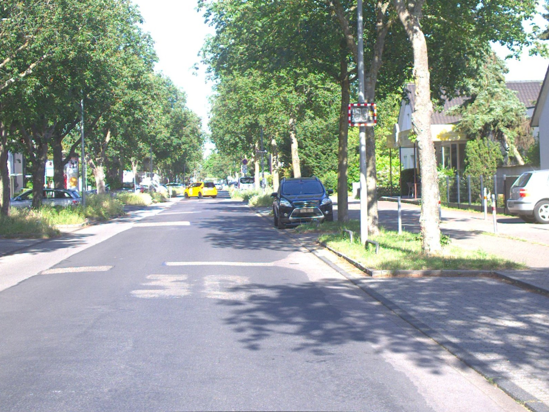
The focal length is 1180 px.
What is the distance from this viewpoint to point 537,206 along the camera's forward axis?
1237 inches

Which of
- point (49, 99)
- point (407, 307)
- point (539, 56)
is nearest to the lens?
point (407, 307)

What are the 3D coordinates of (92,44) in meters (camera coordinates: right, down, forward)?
(-5.85, -5.15, 37.72)

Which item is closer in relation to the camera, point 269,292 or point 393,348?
point 393,348

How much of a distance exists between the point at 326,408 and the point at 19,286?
10.8 meters

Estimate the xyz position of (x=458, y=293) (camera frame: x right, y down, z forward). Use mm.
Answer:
(2466, 1156, 15801)

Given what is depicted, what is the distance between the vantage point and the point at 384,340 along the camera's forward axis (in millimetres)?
11586

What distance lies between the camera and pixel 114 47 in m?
37.1

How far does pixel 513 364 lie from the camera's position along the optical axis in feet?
32.6

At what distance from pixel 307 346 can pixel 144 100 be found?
160 ft

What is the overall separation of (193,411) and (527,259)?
44.0 ft

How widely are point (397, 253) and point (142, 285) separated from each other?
5.83m

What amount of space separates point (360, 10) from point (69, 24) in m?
10.3

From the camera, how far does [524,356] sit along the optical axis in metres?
10.3

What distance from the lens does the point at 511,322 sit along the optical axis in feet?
41.3

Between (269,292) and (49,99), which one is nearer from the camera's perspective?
(269,292)

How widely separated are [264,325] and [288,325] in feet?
0.86

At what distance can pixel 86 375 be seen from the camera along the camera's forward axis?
9.16m

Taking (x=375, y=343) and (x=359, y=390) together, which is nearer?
(x=359, y=390)

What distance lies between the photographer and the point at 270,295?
16.1m

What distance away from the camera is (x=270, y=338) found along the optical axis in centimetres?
1179

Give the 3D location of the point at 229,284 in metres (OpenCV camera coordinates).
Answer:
(-0.67, 1.15, 17.41)

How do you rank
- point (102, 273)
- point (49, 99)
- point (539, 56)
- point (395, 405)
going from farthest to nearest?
point (49, 99)
point (539, 56)
point (102, 273)
point (395, 405)
